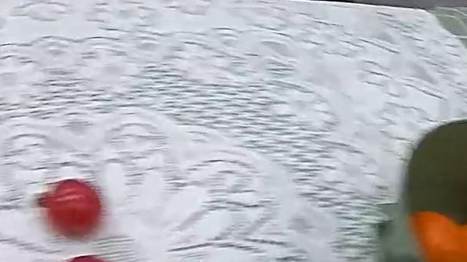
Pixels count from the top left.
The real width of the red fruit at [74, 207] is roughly 3.0 cm.
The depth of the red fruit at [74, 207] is 29.6 cm.
